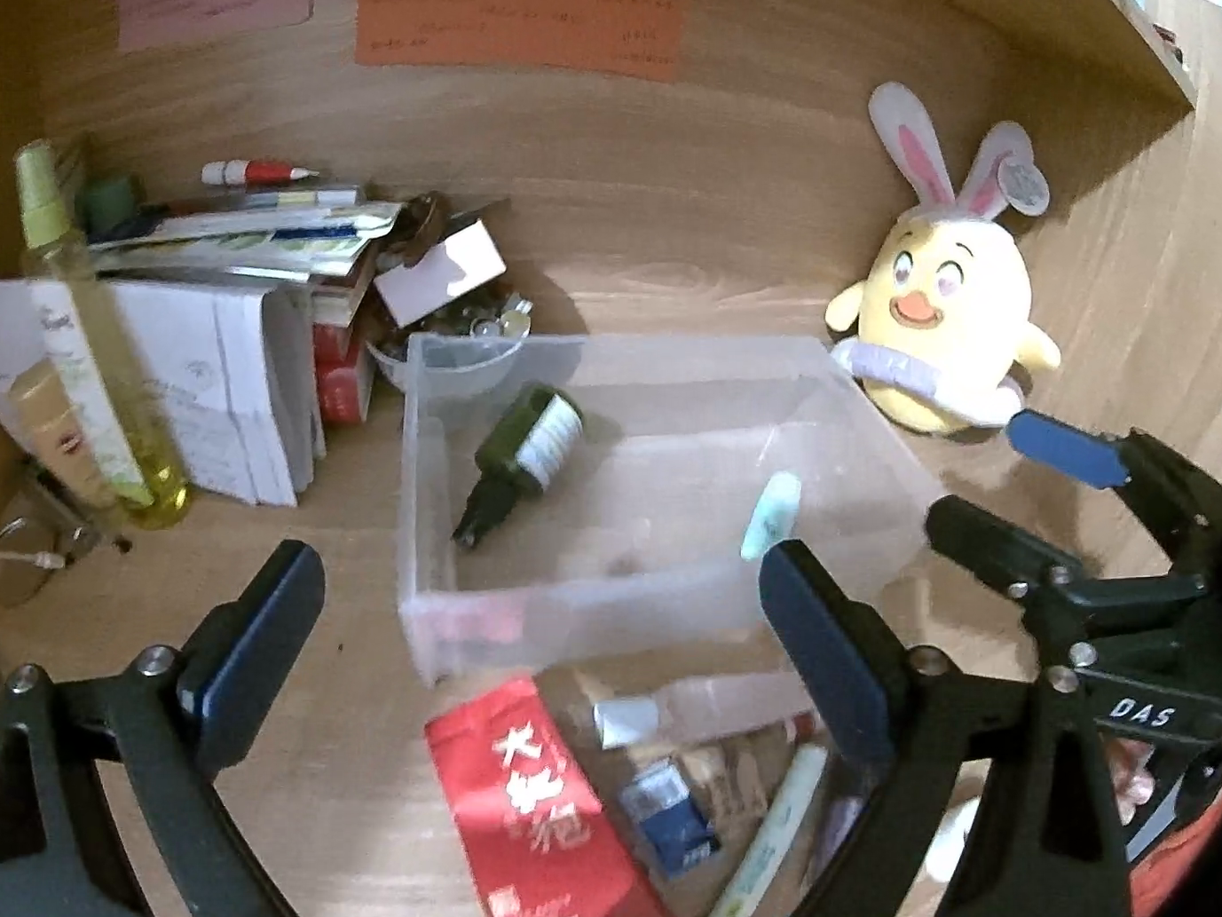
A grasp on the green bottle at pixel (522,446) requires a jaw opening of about 0.040 meters.
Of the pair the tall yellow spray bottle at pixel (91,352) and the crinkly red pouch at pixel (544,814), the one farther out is the tall yellow spray bottle.
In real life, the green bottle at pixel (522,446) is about 0.095 meters long.
